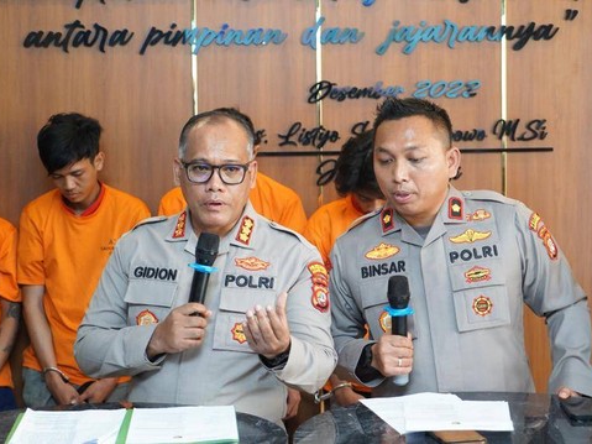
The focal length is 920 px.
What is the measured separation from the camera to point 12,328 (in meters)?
4.50

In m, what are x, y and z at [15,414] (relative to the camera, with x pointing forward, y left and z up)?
(2.39, 0.72, -0.50)

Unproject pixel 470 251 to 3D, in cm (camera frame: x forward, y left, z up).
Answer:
(302, -58, -10)

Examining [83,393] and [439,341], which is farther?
[83,393]

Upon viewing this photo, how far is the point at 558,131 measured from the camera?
474cm

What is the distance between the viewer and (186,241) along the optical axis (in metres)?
2.95

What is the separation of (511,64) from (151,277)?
8.54 ft

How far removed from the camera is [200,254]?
8.58 feet

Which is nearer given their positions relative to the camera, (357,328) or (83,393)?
(357,328)

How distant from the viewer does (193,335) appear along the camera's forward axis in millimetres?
2583

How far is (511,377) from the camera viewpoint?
9.69 ft

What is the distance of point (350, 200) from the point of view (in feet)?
14.4

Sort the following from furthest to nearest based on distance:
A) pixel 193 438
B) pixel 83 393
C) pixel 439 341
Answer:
pixel 83 393 → pixel 439 341 → pixel 193 438

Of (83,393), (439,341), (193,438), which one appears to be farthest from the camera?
(83,393)

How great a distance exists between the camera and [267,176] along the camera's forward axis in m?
4.77

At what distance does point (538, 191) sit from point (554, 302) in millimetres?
1896

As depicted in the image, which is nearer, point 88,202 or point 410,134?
point 410,134

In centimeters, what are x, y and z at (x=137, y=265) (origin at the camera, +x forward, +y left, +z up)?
(294, 50, -14)

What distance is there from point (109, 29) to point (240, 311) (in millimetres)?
2496

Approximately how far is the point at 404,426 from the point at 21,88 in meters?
3.34

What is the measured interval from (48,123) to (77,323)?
1.02m

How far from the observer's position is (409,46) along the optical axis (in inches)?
186

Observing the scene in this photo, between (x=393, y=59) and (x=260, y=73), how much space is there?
696 mm
